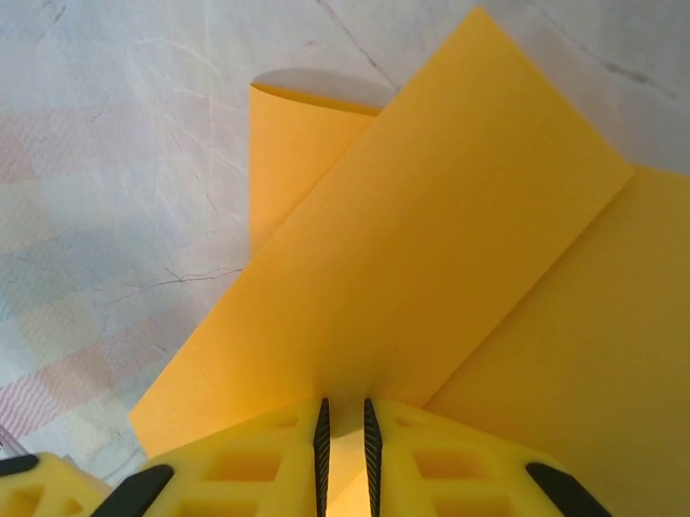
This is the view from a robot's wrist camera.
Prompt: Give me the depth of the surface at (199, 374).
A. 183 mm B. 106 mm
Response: B

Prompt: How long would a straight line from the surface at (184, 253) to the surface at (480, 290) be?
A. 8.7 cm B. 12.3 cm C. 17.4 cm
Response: A

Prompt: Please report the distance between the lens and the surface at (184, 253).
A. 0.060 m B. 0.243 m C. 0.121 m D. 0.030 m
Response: C

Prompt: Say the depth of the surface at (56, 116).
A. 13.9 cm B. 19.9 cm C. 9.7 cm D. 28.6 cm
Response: A

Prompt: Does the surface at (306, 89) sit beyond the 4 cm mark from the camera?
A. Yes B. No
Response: A

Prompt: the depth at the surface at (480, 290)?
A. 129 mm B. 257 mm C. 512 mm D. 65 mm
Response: D

